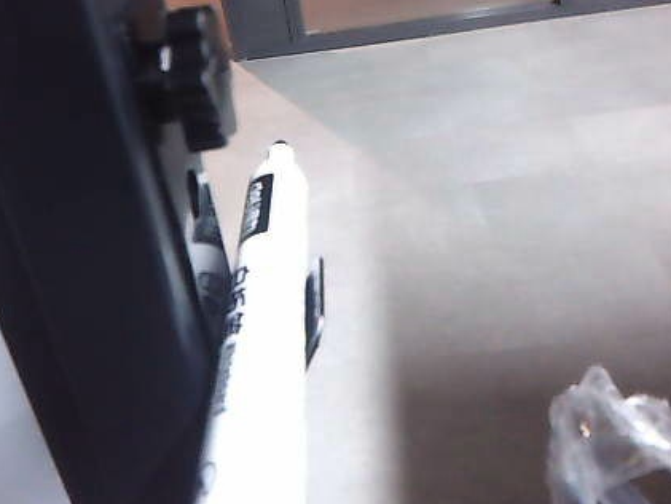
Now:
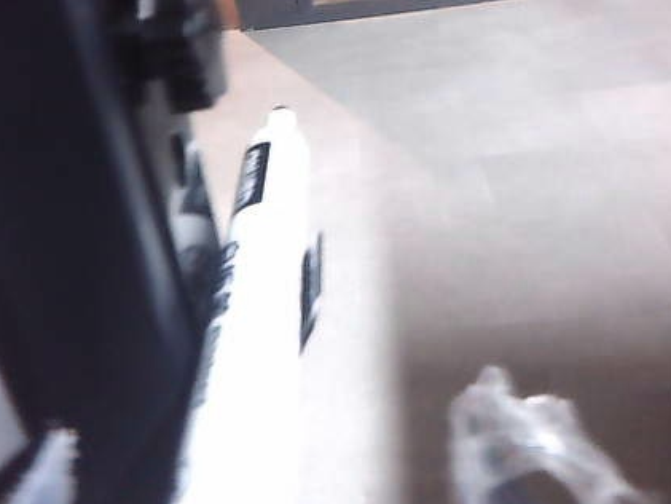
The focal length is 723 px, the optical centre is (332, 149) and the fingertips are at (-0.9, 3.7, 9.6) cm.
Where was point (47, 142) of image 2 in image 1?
[79, 179]
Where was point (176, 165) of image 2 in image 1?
[191, 197]
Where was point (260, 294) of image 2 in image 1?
[269, 316]
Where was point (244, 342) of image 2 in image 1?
[257, 359]
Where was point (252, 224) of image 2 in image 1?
[259, 251]
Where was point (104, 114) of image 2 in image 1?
[132, 152]
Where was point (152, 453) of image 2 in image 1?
[172, 458]
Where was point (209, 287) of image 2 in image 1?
[222, 309]
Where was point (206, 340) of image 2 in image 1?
[222, 356]
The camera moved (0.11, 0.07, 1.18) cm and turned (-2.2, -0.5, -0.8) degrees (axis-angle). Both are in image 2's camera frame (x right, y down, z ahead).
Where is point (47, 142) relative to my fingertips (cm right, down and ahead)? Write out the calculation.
Same point in image 1: (79, 179)
Lens distortion: small
With the camera's turn undone = (79, 179) rotated by (2.2, 0.5, 0.8) degrees = (86, 148)
Parallax in x = 86 - 47 = 39 px
Pixels from centre = 86 - 332 = -246 px
Depth = (focal length * move right - pixels from centre * move ahead) / parallax = (723 * 0.11 - (-246) * 1.18) / 39 = (79.53 - (-290.28)) / 39 = 369.81 / 39 = 9.5 cm
Right of the camera = (x - centre x) * depth / focal length = (47 - 332) * 9.5 / 723 = -3.7 cm
Down from the camera = (y - centre y) * depth / focal length = (142 - 149) * 9.5 / 723 = -0.1 cm
Offset = (right, down, depth) - fingertips = (-3.7, -0.1, 9.5) - (-0.9, 3.7, 9.6) = (-2.8, -3.8, -0.1) cm
Between the fingers? no
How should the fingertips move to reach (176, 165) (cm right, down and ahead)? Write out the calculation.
Same point in image 1: (191, 197)
Lens distortion: small
With the camera's turn undone = (191, 197) rotated by (2.2, 0.5, 0.8) degrees = (197, 167)
Parallax in x = 197 - 176 = 21 px
Pixels from centre = 197 - 332 = -135 px
Depth = (focal length * move right - pixels from centre * move ahead) / parallax = (723 * 0.11 - (-135) * 1.18) / 21 = (79.53 - (-159.3)) / 21 = 238.83 / 21 = 11.4 cm
Right of the camera = (x - centre x) * depth / focal length = (176 - 332) * 11.4 / 723 = -2.5 cm
Down from the camera = (y - centre y) * depth / focal length = (165 - 149) * 11.4 / 723 = 0.3 cm
Offset = (right, down, depth) - fingertips = (-2.5, 0.3, 11.4) - (-0.9, 3.7, 9.6) = (-1.6, -3.4, 1.8) cm
Between the fingers? no
